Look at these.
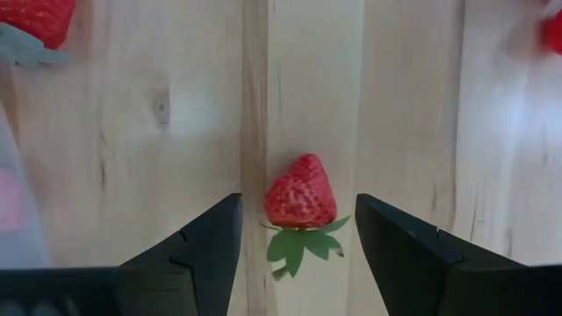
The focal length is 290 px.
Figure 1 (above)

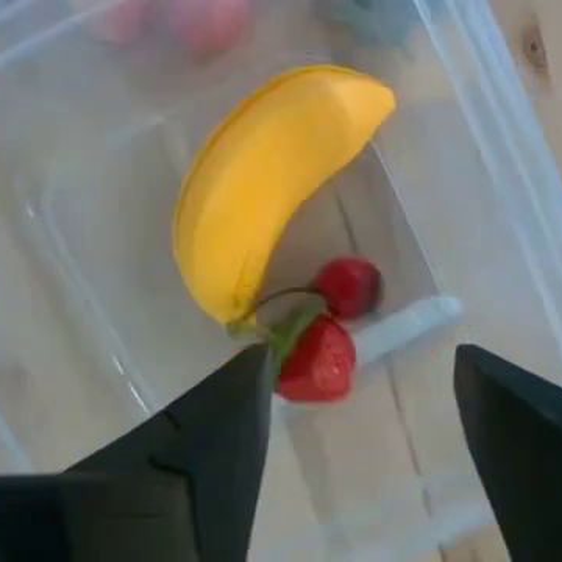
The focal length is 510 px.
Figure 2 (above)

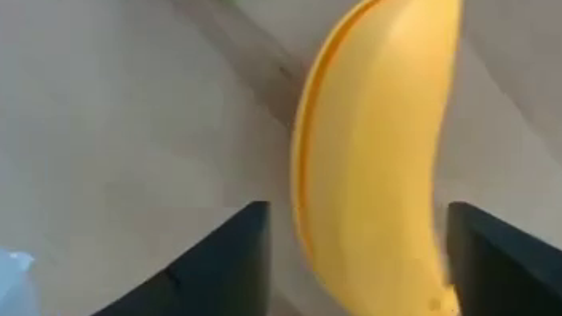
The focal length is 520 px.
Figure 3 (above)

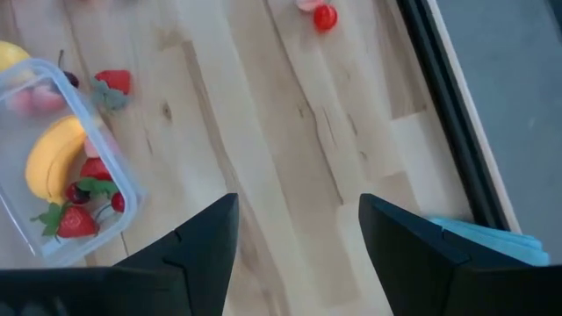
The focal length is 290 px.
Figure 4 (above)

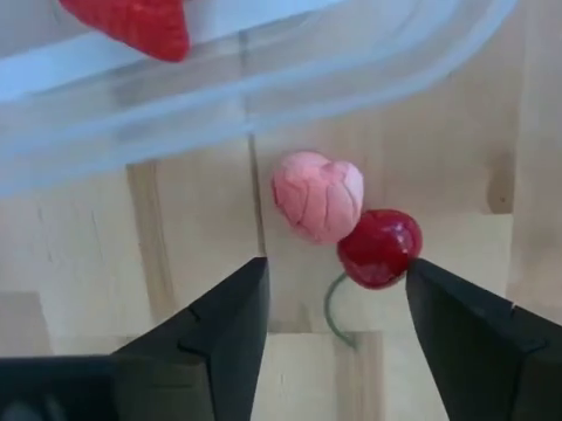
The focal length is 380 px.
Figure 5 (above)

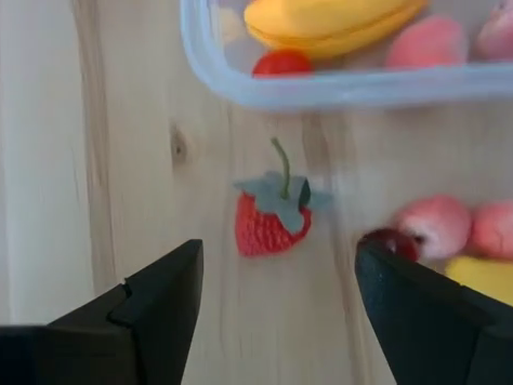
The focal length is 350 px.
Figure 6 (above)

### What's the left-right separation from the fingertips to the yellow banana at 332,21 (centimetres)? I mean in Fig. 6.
2.3 cm to the right

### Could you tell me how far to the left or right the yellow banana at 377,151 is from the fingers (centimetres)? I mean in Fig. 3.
0.2 cm to the right

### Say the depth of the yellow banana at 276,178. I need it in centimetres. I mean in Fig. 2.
approx. 15.3 cm

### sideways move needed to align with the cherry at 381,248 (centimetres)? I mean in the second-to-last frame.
1.0 cm to the right

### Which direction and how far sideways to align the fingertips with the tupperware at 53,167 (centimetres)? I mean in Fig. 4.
22.8 cm to the left

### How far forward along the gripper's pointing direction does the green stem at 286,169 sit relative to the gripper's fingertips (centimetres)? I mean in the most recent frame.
approx. 5.4 cm

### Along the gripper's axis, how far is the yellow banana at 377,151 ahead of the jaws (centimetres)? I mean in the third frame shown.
approx. 1.8 cm

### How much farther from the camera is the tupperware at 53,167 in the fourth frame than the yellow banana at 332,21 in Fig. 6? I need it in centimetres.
13.5 cm

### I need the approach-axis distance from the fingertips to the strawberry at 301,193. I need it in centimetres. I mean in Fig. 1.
approx. 1.1 cm

